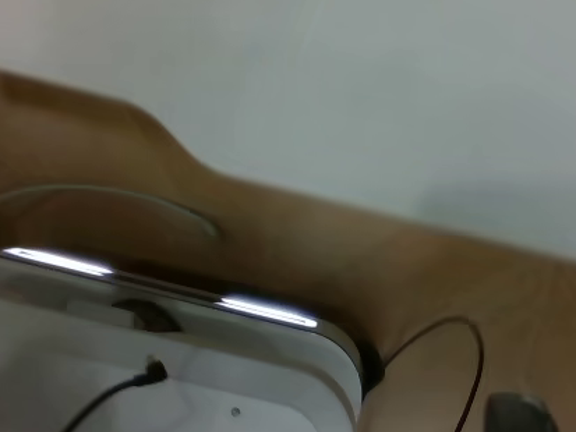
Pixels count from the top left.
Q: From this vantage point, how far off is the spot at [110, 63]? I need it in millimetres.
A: roughly 407 millimetres
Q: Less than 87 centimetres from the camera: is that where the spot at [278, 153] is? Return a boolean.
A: true
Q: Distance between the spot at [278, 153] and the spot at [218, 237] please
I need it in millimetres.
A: roughly 733 millimetres
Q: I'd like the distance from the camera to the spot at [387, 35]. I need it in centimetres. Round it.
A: roughly 39 centimetres
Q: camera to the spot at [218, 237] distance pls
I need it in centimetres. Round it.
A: roughly 113 centimetres
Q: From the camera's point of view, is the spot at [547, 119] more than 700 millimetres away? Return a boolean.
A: false
